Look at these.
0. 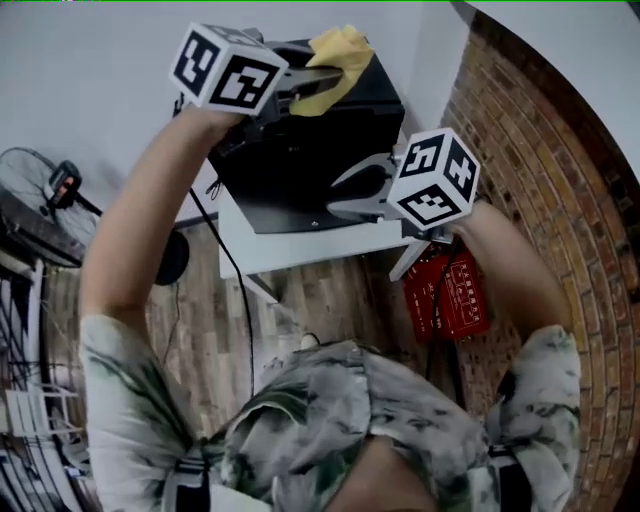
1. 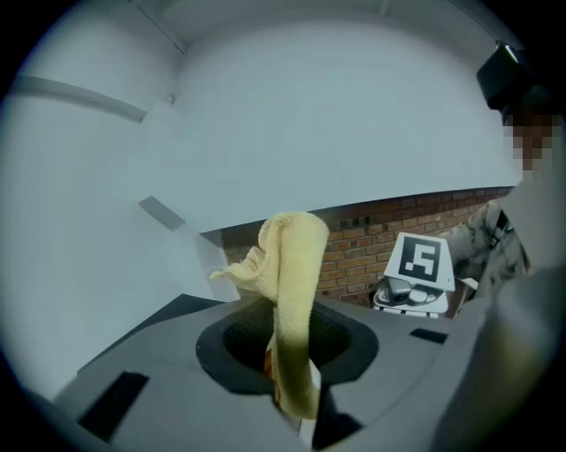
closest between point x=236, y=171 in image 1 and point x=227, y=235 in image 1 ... Point x=236, y=171 in image 1
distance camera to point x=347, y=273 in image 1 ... 70.9 cm
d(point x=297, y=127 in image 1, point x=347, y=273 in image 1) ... 78.8 cm
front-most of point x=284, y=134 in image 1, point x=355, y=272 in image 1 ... Point x=284, y=134 in image 1
